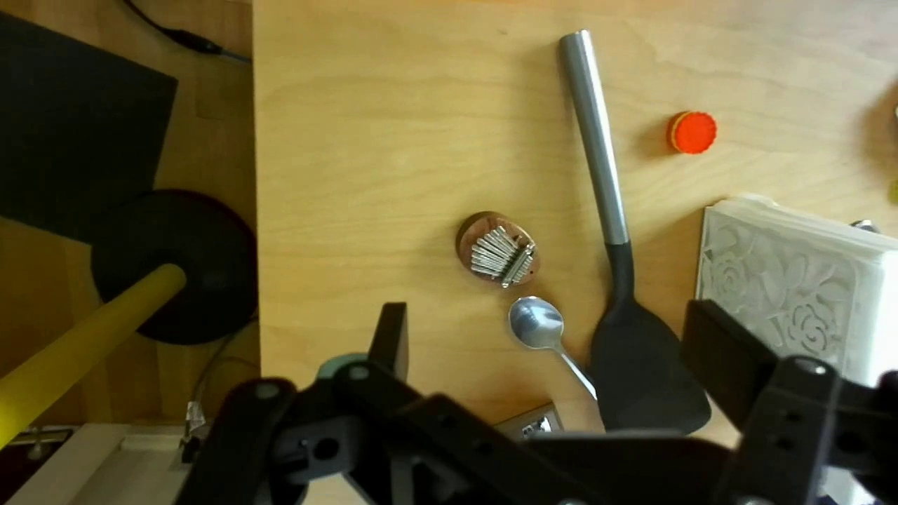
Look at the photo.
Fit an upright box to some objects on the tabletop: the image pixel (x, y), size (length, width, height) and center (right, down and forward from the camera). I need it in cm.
1. orange bottle cap: [691, 132], [2.9, 2.9, 1.8], [18.5, -9.3, 39.7] cm
2. metal spoon: [535, 322], [11.3, 3.9, 2.1], [8.8, 8.0, 43.9] cm

